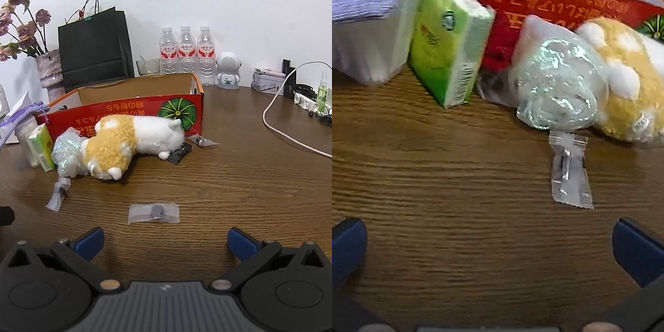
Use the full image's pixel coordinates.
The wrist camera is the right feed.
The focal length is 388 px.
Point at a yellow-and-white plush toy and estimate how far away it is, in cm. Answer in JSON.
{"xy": [632, 80], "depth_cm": 22.3}
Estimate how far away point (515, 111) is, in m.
0.249
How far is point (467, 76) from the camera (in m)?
0.218
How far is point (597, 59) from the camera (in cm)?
22.4
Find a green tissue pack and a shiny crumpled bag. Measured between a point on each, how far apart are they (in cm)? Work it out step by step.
Green tissue pack: at (448, 41), depth ≈ 20.5 cm
Shiny crumpled bag: at (557, 85), depth ≈ 21.7 cm
Difference in the image plane ≈ 6.4 cm
Depth difference = 21.7 - 20.5 = 1.2 cm
Total distance = sqrt(difference in the image plane^2 + depth difference^2) = sqrt(6.4^2 + 1.2^2) = 6.5 cm
